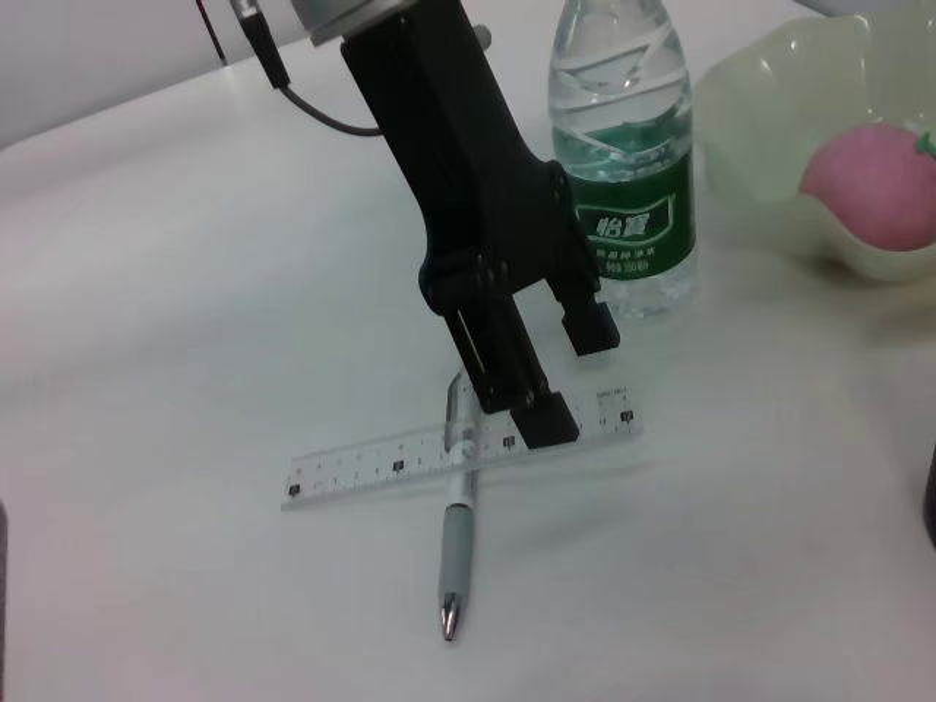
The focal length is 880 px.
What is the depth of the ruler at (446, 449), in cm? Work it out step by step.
Physical span ≈ 15.7 cm
Edges: (286, 484), (634, 410)
Span in pixels = sqrt((634 - 286)^2 + (484 - 410)^2) = 356 px
Distance from the camera = focal length * physical span / span in pixels = 880 * 15.7 / 356 = 38.8 cm
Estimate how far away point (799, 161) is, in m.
0.487
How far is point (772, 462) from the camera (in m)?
0.351
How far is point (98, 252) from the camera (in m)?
0.584
